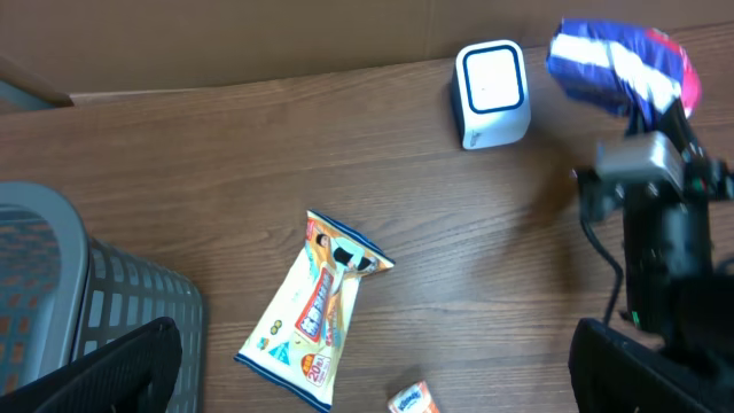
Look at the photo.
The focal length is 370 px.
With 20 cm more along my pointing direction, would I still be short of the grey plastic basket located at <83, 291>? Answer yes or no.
No.
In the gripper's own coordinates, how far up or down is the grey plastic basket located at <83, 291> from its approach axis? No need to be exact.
Down 9 cm.
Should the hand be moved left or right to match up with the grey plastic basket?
Left.
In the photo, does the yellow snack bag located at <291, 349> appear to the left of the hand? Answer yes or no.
Yes.
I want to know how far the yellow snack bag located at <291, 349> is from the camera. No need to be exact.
46 cm.
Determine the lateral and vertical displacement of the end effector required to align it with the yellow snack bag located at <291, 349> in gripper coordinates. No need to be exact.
Left 10 cm and down 29 cm.
